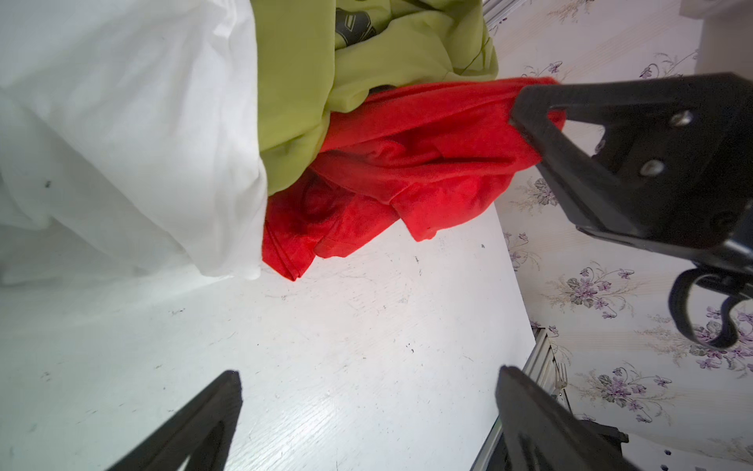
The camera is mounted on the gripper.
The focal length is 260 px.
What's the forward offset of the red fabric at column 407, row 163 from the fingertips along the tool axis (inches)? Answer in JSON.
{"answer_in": 3.4}
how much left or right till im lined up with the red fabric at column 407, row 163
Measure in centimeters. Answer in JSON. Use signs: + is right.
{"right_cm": 2.2}
